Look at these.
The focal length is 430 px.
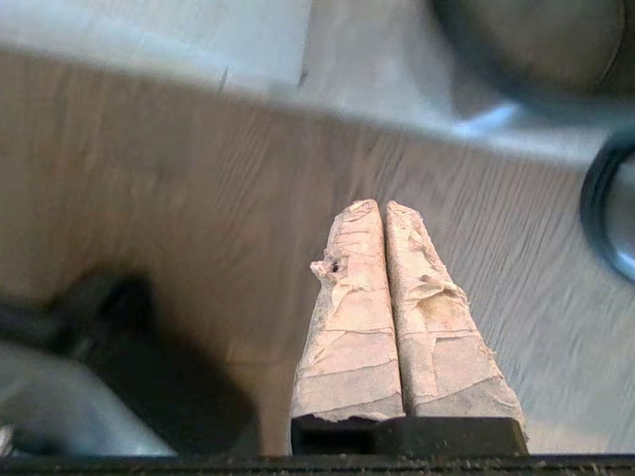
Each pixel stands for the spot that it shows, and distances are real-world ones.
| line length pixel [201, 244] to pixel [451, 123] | 15.1 in. |
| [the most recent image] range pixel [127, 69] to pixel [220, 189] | 7.9 in. |
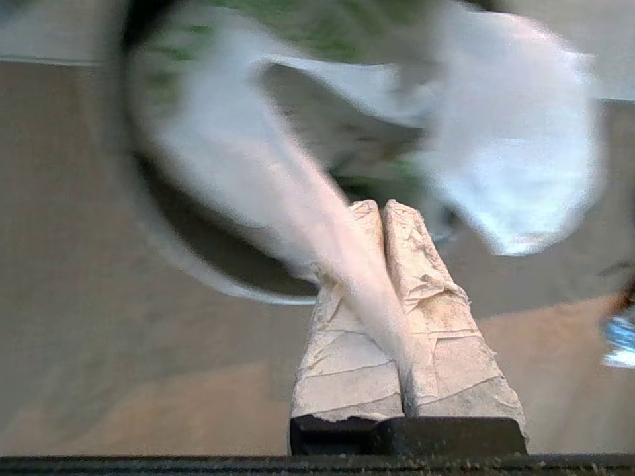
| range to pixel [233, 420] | 24.4 in. |
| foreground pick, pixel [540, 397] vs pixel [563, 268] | Pixel [563, 268]. |
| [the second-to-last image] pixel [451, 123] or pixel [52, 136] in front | Pixel [451, 123]. |
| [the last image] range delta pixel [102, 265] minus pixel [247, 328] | -3.9 in. |
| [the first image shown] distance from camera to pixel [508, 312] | 22.4 in. |
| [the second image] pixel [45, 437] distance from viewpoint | 20.5 in. |
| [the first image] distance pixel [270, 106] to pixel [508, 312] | 16.8 in. |
